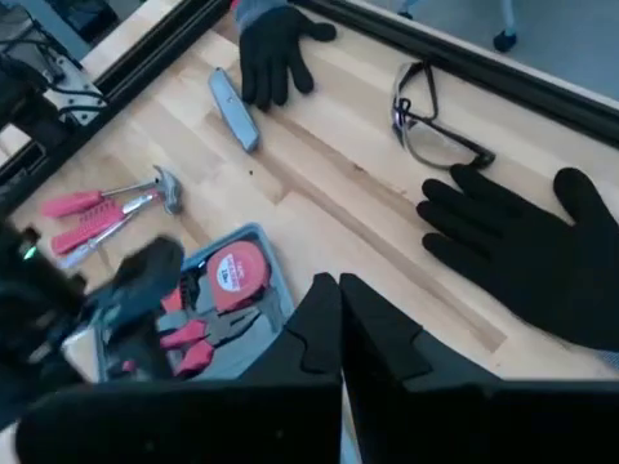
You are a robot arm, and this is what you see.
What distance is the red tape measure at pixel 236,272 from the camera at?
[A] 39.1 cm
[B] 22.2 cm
A

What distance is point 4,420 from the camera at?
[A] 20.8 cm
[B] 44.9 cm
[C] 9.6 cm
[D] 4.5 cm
A

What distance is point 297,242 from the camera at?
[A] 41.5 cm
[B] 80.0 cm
A

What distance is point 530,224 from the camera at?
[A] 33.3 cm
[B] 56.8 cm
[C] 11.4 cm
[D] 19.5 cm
A

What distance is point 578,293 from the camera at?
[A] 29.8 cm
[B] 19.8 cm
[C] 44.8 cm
A

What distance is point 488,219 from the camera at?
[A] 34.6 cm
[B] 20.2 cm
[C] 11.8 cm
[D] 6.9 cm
A

